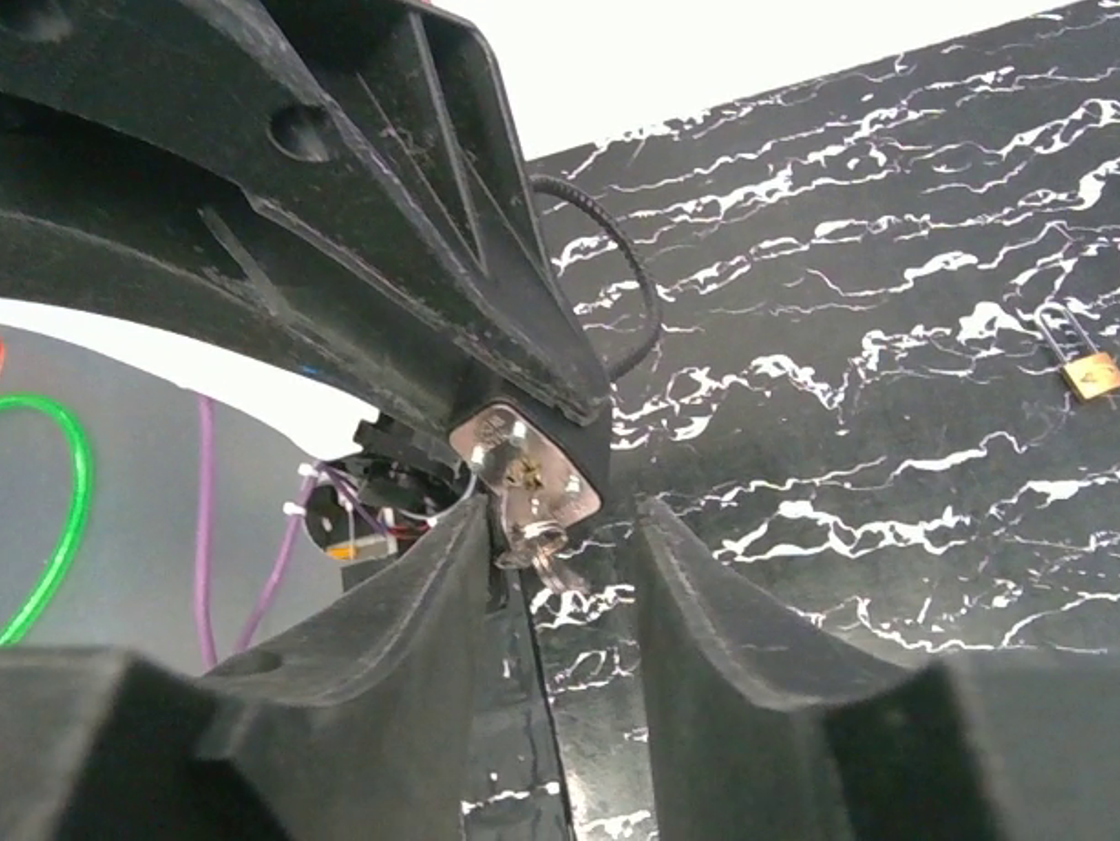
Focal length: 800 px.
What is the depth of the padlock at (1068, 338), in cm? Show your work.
True span ≈ 7.5 cm
Opposite edges: (1045, 303), (1106, 394)
Span in the image = √((1106 - 1045)² + (394 - 303)²) = 110 px
Distance from the camera = focal length × true span / span in the image = 800 × 7.5 / 110 = 54.5 cm
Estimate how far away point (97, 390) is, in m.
0.654
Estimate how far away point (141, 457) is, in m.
0.620
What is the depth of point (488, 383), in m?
0.149
